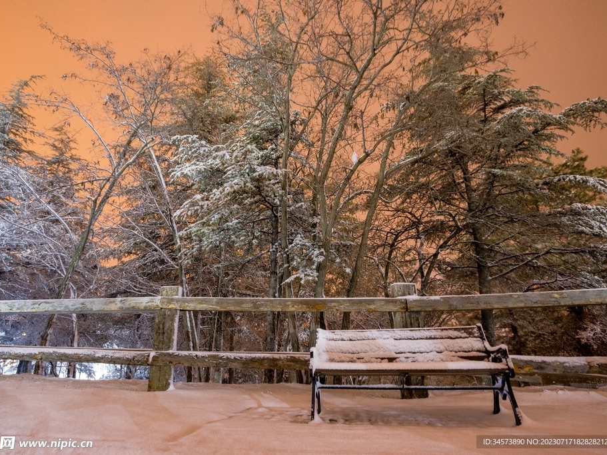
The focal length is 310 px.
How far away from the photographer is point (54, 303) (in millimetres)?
4529

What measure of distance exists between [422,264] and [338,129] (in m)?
6.00

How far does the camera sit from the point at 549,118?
881 centimetres

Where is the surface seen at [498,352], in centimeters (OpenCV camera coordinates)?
(163, 105, 271)

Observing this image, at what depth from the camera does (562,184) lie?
9.52m

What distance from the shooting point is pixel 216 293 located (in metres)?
11.7

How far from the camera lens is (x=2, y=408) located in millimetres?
2618

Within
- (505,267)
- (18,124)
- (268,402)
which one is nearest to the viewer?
(268,402)

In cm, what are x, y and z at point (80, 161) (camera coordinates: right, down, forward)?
(-644, -190, 885)

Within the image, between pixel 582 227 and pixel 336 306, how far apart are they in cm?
820

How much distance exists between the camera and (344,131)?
795 cm

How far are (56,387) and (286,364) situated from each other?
2834 mm

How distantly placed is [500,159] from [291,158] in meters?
6.19

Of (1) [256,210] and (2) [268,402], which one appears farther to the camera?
(1) [256,210]

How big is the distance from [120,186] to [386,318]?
38.7 ft

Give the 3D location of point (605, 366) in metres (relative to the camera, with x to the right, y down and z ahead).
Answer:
(3.25, 1.50, 3.52)

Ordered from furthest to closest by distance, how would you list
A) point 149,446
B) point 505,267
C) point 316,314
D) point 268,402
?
point 505,267 > point 316,314 > point 268,402 > point 149,446

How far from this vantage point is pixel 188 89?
1101 centimetres

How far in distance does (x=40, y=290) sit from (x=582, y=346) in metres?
21.9

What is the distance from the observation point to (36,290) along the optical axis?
13.7 meters

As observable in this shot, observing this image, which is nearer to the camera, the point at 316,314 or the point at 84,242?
the point at 316,314

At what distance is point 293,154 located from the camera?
830cm

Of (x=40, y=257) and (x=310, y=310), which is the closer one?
(x=310, y=310)
